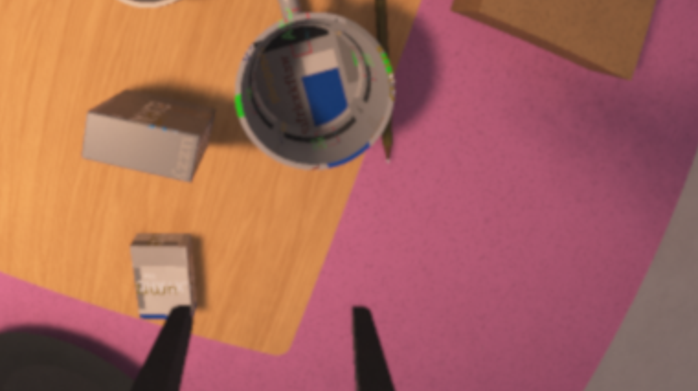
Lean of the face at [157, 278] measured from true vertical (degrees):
90°
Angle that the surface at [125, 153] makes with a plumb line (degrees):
90°
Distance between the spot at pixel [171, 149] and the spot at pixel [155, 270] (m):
0.116 m
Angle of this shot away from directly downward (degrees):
22°
